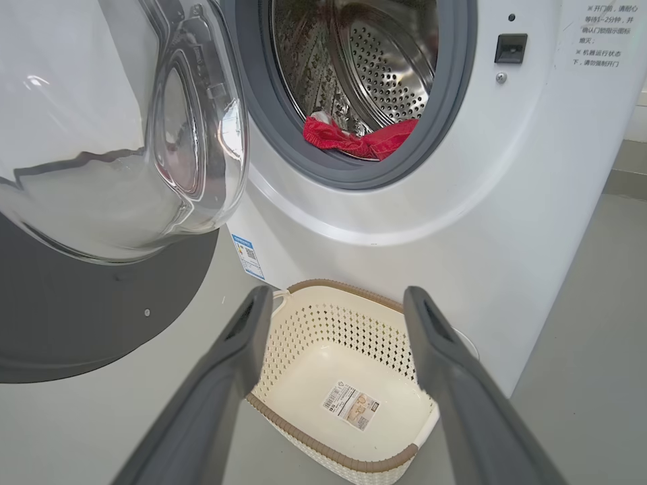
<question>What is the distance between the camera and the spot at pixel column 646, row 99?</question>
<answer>36 inches</answer>
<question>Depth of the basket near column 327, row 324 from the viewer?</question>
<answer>24 inches</answer>
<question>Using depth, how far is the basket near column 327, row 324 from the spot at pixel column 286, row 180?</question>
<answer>11 inches</answer>
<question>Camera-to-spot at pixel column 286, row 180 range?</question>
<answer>22 inches</answer>
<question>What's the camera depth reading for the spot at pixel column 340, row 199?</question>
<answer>20 inches</answer>
